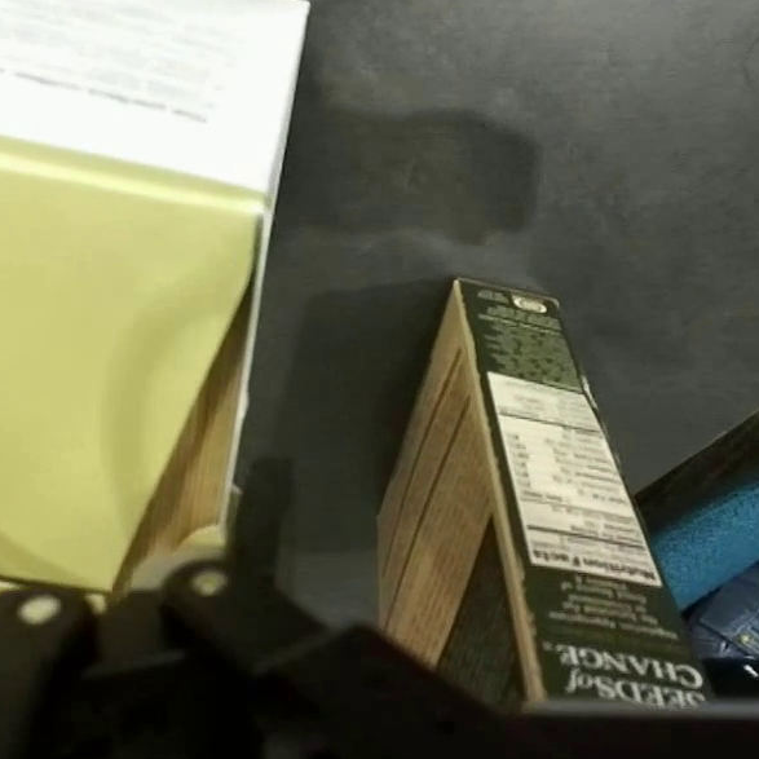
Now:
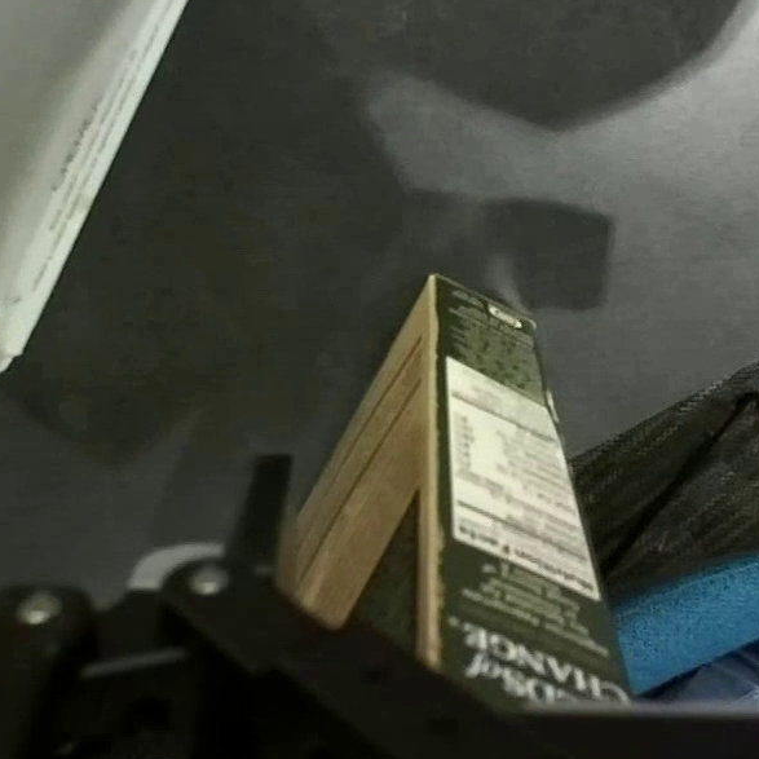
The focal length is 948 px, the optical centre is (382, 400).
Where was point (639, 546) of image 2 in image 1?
hidden
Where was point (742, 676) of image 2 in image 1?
out of view
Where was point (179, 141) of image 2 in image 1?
hidden
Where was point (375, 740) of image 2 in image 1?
on the gripper
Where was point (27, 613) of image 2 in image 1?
on the gripper
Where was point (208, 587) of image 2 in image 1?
on the gripper
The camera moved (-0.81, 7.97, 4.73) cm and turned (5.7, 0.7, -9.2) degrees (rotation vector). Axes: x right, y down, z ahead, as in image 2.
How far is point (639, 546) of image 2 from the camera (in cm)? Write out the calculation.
Same point in image 1: hidden, so can't triangulate
Depth by eye ≈ 133.5 cm
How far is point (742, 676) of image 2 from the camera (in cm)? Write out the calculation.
Same point in image 1: out of view, so can't triangulate
Depth by eye ≈ 93.8 cm
